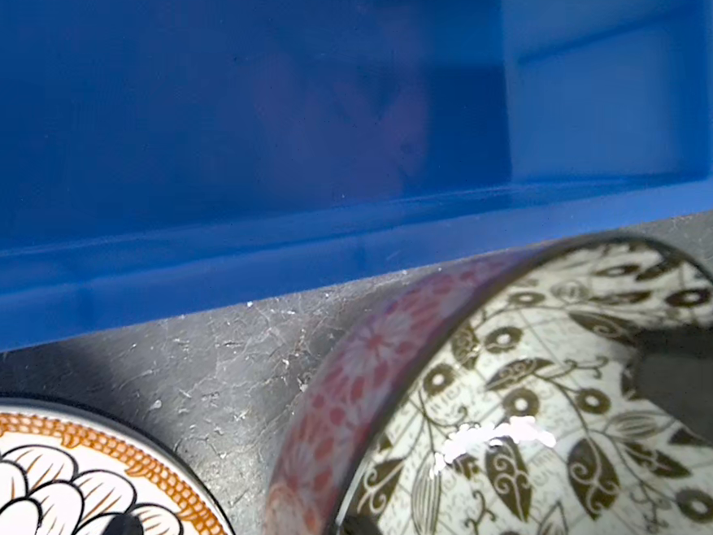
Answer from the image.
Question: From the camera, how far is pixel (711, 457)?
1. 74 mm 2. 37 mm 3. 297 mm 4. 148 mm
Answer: 4.

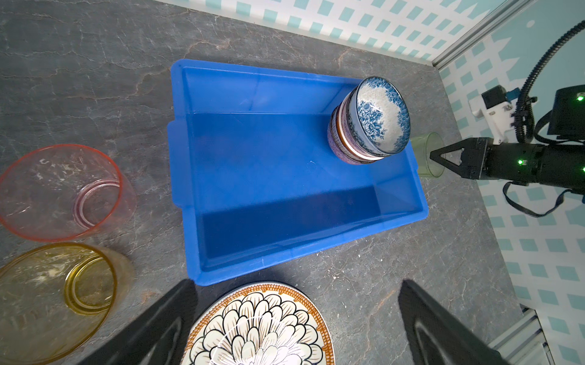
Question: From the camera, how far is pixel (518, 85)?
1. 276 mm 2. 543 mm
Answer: 2.

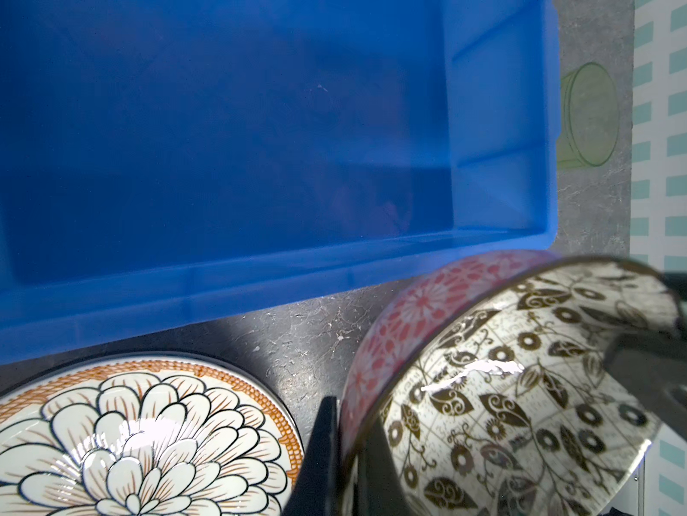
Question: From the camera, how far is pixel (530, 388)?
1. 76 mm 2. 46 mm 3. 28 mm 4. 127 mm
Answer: 4.

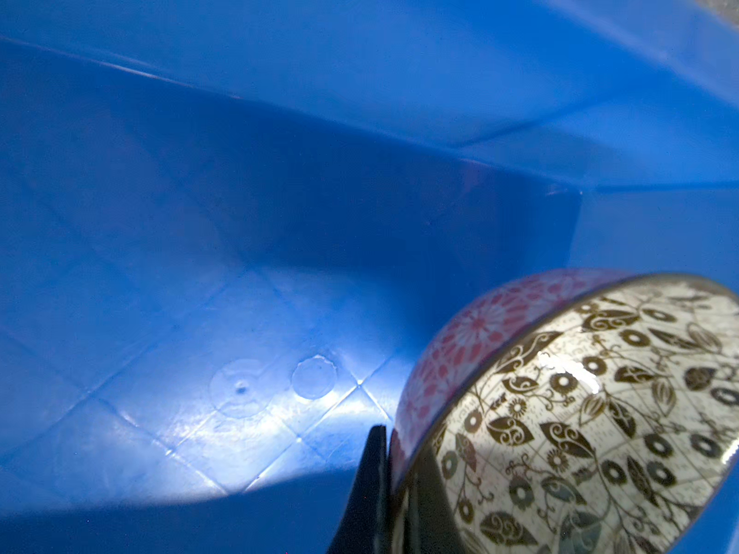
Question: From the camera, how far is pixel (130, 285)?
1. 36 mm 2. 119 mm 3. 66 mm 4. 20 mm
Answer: 2.

